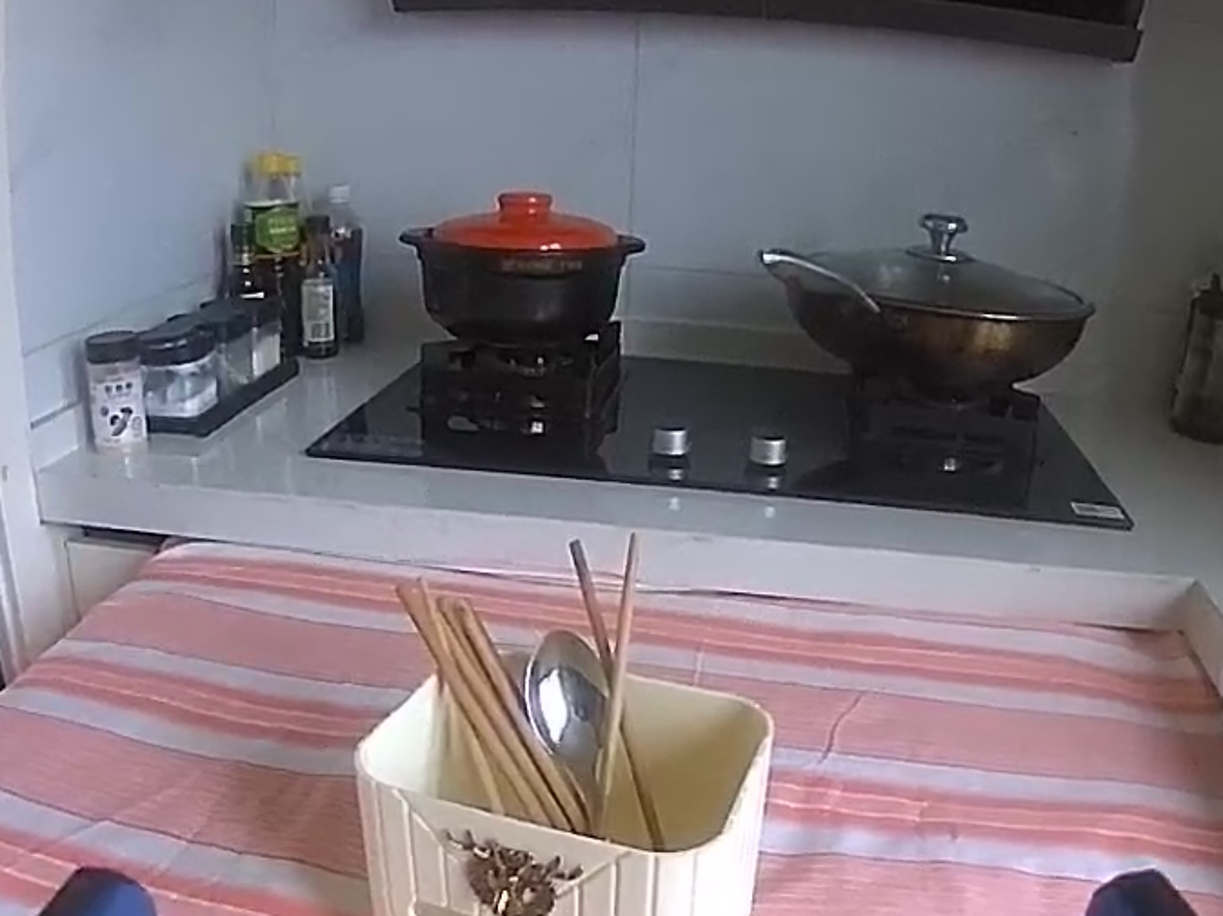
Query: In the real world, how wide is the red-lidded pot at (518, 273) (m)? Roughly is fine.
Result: 0.20 m
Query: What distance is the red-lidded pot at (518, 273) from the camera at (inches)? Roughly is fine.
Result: 42 in
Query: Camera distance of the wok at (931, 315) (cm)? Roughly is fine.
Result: 96 cm
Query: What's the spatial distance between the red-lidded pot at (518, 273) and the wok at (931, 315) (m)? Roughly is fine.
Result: 0.40 m
